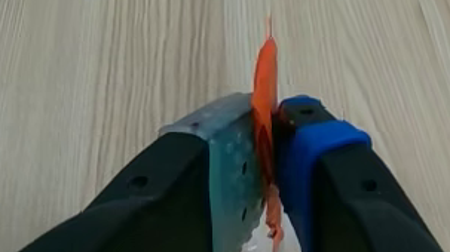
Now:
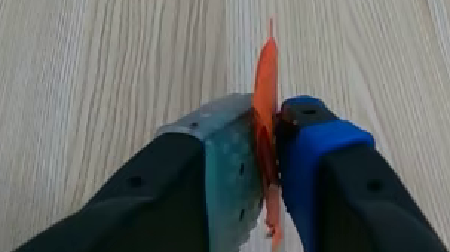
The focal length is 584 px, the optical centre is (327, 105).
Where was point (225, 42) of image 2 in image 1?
[226, 70]
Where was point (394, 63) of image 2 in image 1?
[393, 78]
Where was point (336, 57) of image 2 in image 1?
[335, 77]
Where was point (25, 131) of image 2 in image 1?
[40, 171]
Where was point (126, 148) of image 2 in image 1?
hidden
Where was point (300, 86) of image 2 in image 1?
hidden
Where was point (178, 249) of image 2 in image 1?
on the gripper
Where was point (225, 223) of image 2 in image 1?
on the gripper
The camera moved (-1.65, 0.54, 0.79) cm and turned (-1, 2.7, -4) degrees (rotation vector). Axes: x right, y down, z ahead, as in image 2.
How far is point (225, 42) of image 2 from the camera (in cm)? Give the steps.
Match in image 1: (226, 70)
Lens distortion: small
With the camera's turn undone = (226, 70) rotated by (1, -2.7, 4) degrees = (200, 51)
Parallax in x = 200 - 225 = -25 px
Pixels from centre = 200 - 327 = -127 px
Depth = (focal length * move right - pixels from centre * move ahead) / parallax = (584 * (-1.65) - (-127) * 0.79) / (-25) = (-963.6 - (-100.33)) / (-25) = -863.27 / (-25) = 34.5 cm
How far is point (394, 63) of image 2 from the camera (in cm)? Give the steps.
Match in image 1: (393, 78)
Lens distortion: small
With the camera's turn undone = (393, 78) rotated by (1, -2.7, 4) degrees = (367, 72)
Parallax in x = 367 - 394 = -27 px
Pixels from centre = 367 - 327 = 40 px
Depth = (focal length * move right - pixels from centre * move ahead) / parallax = (584 * (-1.65) - 40 * 0.79) / (-27) = (-963.6 - 31.6) / (-27) = -995.2 / (-27) = 36.9 cm
